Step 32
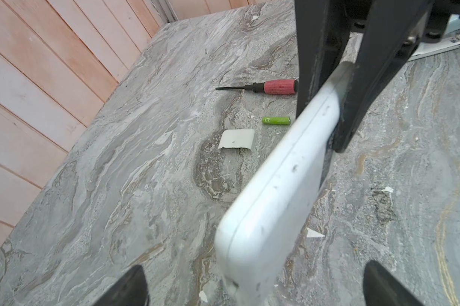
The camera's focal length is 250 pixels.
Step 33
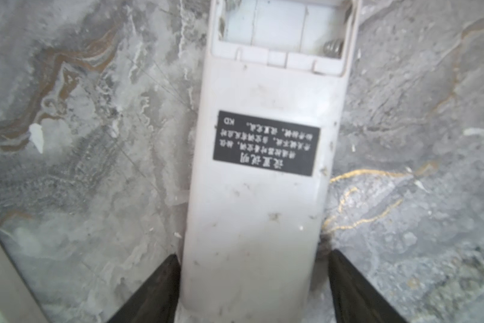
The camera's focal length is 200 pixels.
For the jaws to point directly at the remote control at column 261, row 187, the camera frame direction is up.
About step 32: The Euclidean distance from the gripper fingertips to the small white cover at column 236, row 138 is 28.3 centimeters.
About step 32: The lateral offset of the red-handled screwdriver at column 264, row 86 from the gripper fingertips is 2.3 centimeters to the right.
